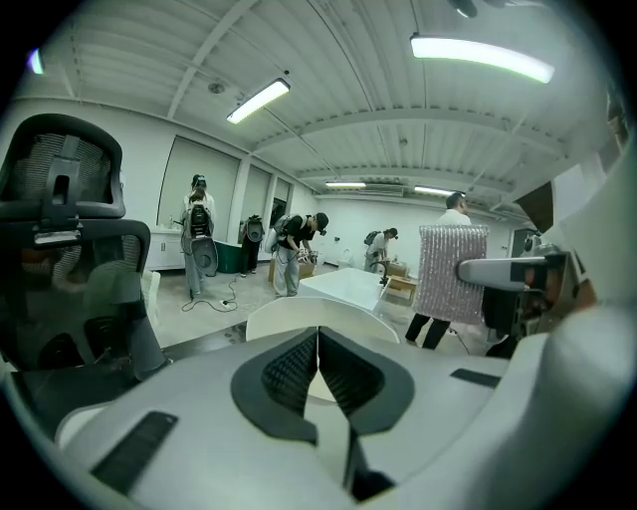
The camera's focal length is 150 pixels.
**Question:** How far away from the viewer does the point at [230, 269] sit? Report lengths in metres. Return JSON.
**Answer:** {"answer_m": 2.72}

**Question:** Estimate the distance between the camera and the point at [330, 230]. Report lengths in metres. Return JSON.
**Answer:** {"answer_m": 5.29}

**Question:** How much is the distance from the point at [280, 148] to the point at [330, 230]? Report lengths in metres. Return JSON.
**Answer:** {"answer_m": 3.10}

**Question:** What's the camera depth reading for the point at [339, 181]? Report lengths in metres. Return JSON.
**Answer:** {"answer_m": 3.94}

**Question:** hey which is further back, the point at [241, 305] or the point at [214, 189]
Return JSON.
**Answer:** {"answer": "point at [214, 189]"}

